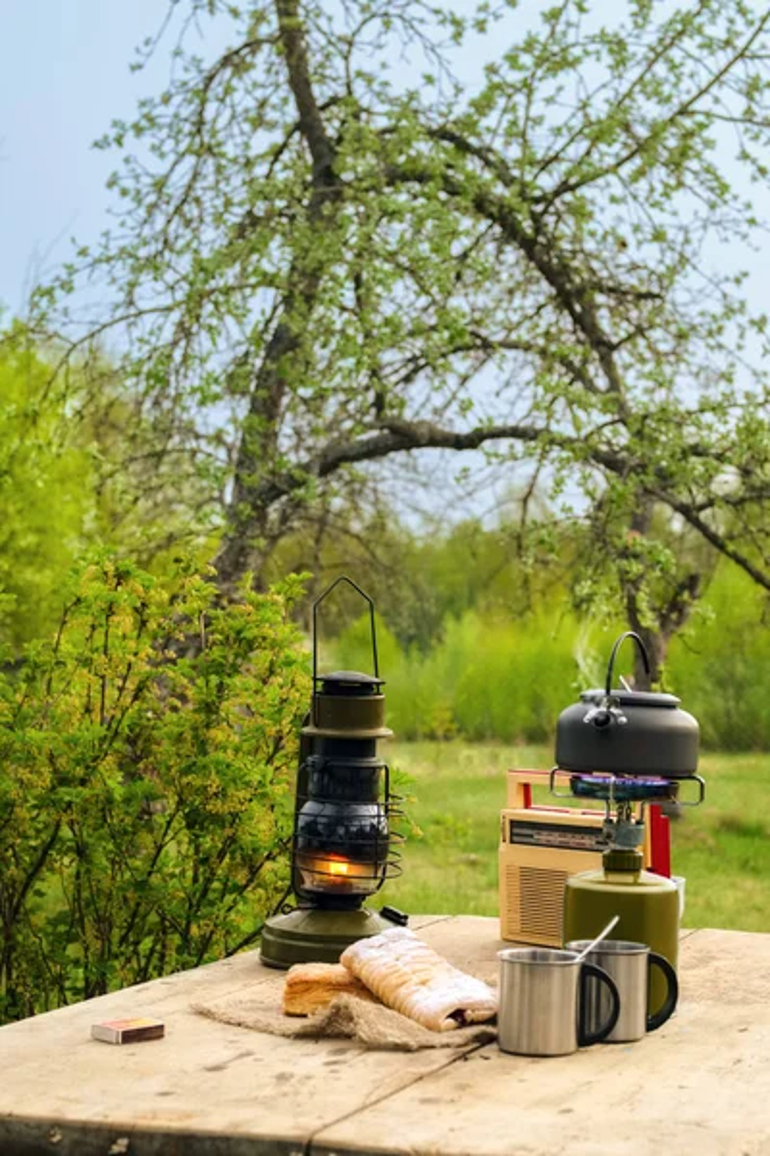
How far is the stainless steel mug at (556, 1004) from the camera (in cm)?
237.3
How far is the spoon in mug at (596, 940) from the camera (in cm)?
248.7
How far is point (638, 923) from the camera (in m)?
2.684
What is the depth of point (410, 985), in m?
2.578
